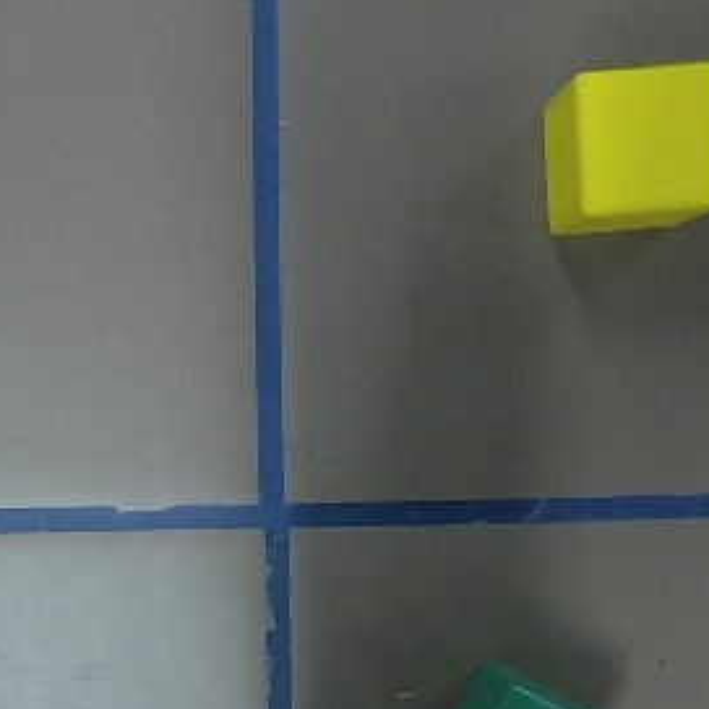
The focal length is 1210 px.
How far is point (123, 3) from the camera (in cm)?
46.0
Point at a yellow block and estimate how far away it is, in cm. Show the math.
Pixel: (632, 136)
Edge pixels: (630, 68), (638, 227)
Apparent size = √((638 − 630)² + (227 − 68)²) = 159 px
Real size ≈ 5.3 cm
Distance from the camera = focal length × real size ÷ apparent size = 1210 × 5.3 ÷ 159 = 40.3 cm
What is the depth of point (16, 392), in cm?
47.5
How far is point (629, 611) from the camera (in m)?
0.478
